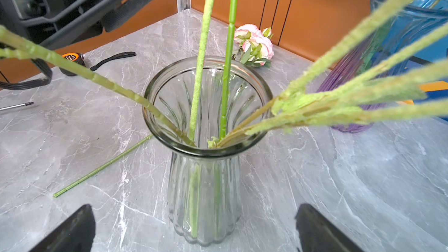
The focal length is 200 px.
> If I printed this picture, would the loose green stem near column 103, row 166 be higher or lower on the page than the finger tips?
In the picture, the loose green stem near column 103, row 166 appears higher than the finger tips.
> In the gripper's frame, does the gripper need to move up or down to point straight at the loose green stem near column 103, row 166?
Go down.
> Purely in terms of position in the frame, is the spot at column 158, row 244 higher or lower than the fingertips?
The spot at column 158, row 244 is lower in the frame.
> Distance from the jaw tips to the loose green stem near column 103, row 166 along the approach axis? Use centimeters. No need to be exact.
20cm ahead.
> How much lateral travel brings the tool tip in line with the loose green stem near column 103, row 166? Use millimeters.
Close to 153mm to the left.
